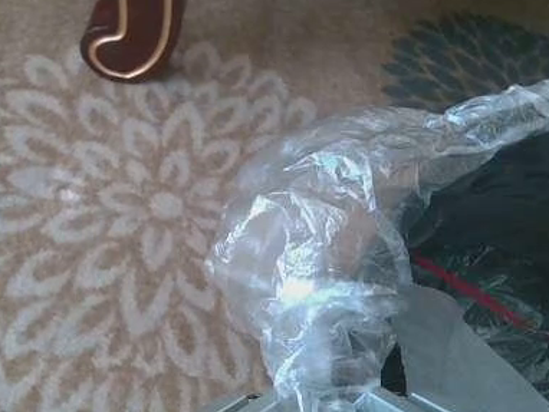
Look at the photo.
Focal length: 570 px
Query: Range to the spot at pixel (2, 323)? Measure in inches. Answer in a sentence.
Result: Along the camera's viewing axis, the spot at pixel (2, 323) is 17.9 inches out.
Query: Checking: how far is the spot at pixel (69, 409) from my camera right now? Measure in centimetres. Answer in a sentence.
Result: In this image, the depth of the spot at pixel (69, 409) is roughly 43.3 centimetres.
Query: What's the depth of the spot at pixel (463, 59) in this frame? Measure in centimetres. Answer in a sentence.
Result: In camera coordinates, the spot at pixel (463, 59) has a depth of 77.4 centimetres.
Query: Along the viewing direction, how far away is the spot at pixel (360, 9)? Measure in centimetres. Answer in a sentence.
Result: Seen from the camera, the spot at pixel (360, 9) lies at a depth of 77.5 centimetres.
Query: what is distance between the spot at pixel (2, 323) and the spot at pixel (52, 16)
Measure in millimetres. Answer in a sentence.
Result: The 3D distance between the spot at pixel (2, 323) and the spot at pixel (52, 16) comes to 354 millimetres.
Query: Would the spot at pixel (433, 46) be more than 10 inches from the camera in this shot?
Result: yep
